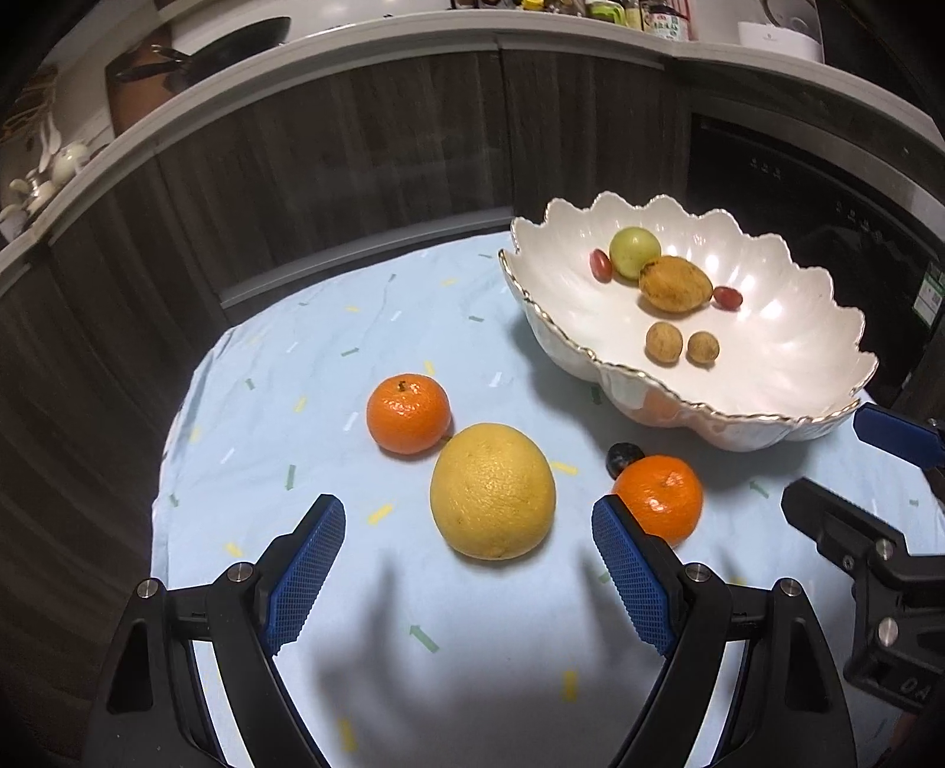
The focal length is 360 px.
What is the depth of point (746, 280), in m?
0.251
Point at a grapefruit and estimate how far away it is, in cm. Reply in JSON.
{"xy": [493, 490], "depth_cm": 13.2}
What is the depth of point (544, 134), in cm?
51.2
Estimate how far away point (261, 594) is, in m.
0.063
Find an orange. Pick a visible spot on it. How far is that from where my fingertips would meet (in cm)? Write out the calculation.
Where the fingertips would meet: pixel (467, 496), depth ~ 13.1 cm
Orange: pixel (408, 413), depth ~ 18.6 cm
Ahead = object depth - fingertip depth = 18.6 - 13.1 = 5.5 cm
Right of the fingertips ~ -3.1 cm
Down from the fingertips ~ -2.9 cm
Total distance = sqrt(ahead**2 + right**2 + down**2) = sqrt(5.5**2 + (-3.1)**2 + (-2.9)**2) = 6.9 cm
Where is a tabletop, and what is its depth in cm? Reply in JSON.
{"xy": [413, 679], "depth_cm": 12.1}
